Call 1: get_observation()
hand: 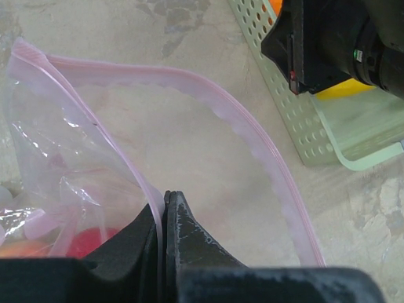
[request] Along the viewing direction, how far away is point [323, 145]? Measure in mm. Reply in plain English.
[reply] Its depth is about 327 mm.
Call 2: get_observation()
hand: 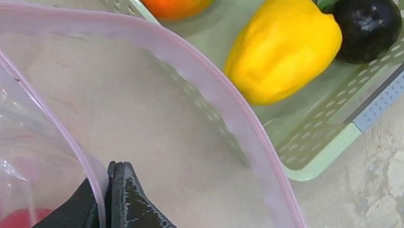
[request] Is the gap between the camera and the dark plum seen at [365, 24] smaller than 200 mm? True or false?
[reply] False.
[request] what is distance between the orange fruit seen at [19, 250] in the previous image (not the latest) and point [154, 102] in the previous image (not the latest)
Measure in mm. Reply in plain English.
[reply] Around 198 mm, point to point.
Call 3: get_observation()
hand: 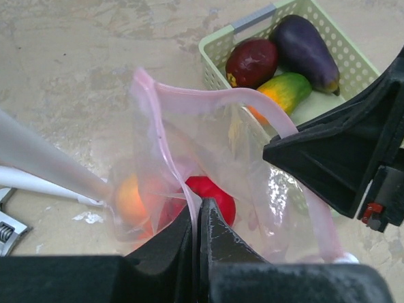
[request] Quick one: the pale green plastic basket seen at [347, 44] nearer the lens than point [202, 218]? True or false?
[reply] False.
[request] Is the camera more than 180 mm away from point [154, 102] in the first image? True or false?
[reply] True.
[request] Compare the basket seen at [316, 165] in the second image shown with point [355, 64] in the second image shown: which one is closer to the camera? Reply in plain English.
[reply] Pretty sure it's the basket seen at [316, 165] in the second image shown.
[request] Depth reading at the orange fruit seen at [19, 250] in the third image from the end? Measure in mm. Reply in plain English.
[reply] Around 314 mm.
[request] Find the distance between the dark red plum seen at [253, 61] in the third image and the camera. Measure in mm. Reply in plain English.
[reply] The camera is 422 mm from the dark red plum seen at [253, 61] in the third image.
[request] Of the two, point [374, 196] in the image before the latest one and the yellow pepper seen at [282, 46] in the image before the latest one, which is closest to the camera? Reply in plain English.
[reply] The yellow pepper seen at [282, 46] in the image before the latest one is the nearer one.
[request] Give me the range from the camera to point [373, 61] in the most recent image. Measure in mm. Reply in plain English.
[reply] That's 522 mm.
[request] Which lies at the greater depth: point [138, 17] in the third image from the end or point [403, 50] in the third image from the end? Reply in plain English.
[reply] My answer is point [138, 17] in the third image from the end.
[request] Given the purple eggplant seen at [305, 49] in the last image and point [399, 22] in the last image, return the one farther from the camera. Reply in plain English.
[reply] Point [399, 22] in the last image, by depth.
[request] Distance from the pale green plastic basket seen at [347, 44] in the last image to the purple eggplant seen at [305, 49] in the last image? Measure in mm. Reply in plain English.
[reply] It comes to 65 mm.
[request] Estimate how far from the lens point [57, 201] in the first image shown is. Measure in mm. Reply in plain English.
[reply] 332 mm, roughly.
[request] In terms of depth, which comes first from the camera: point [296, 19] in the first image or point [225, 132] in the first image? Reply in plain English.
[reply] It's point [296, 19] in the first image.
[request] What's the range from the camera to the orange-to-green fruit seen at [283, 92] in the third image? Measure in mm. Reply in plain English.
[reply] The camera is 420 mm from the orange-to-green fruit seen at [283, 92] in the third image.
